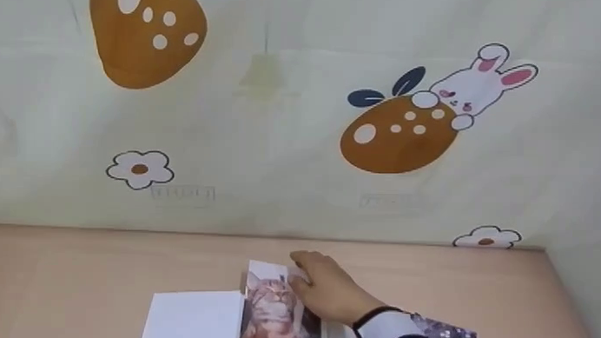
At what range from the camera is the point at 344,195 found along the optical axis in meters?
0.650

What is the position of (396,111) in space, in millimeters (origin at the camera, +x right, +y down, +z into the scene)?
(105, -65, 530)

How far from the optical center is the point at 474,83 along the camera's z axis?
505mm

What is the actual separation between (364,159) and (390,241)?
0.211 metres

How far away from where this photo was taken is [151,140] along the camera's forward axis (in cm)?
54.0

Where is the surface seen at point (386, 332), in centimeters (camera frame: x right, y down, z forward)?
(8.2, 16.0, 47.4)

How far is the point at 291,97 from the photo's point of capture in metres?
0.502

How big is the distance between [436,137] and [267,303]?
0.968ft

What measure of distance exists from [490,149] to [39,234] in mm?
641

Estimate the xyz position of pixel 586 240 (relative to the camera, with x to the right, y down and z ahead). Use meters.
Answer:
(0.370, 0.092, 0.671)

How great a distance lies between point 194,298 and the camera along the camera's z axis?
2.072 feet

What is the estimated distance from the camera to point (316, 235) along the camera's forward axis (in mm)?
722

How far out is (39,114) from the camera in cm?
49.4

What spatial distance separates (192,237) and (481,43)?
1.552 ft

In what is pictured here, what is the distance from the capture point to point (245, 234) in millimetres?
717

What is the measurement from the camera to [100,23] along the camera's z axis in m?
0.407

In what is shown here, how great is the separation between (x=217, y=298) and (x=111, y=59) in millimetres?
370
